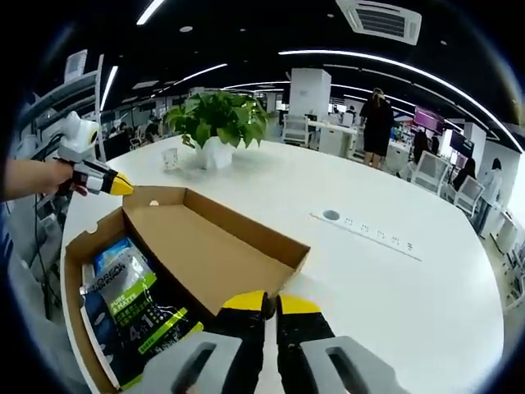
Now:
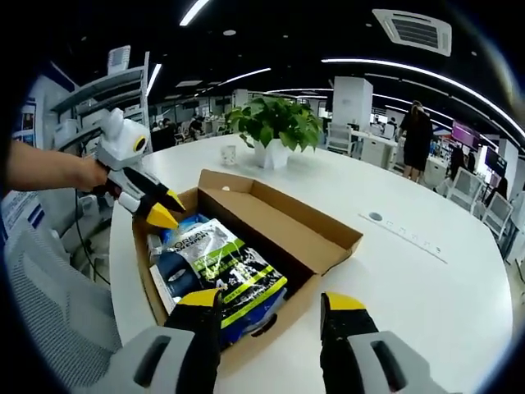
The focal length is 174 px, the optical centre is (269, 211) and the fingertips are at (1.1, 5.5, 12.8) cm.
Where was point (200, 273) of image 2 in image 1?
[116, 318]
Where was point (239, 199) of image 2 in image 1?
[168, 217]
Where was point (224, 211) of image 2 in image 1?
[141, 237]
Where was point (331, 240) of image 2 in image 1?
[274, 257]
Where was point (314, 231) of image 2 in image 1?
[253, 247]
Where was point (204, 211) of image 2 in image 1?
[131, 234]
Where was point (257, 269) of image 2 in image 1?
[172, 311]
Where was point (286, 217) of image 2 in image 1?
[222, 231]
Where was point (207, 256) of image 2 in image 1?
[122, 296]
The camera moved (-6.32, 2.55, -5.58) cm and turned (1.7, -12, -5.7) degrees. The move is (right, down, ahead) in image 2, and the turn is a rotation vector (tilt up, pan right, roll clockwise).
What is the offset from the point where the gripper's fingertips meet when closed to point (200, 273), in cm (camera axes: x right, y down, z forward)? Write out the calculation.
Match in image 1: (116, 318)
Lens distortion: too large to triangulate
Estimated depth ≈ 18.1 cm
Right of the camera ≈ -8.1 cm
Down from the camera ≈ 7.2 cm
Offset = (right, down, depth) − fingertips = (-8.1, 7.2, 18.1) − (1.1, 5.5, 12.8) = (-9.2, 1.7, 5.3) cm
Is that point where the fingertips would close? no
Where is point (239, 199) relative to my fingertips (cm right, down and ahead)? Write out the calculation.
Match in image 1: (168, 217)
Lens distortion: too large to triangulate
Estimated depth ≈ 35.4 cm
Right of the camera ≈ -6.2 cm
Down from the camera ≈ -2.3 cm
Offset = (right, down, depth) − fingertips = (-6.2, -2.3, 35.4) − (1.1, 5.5, 12.8) = (-7.3, -7.8, 22.6) cm
Is that point where the fingertips would close? no
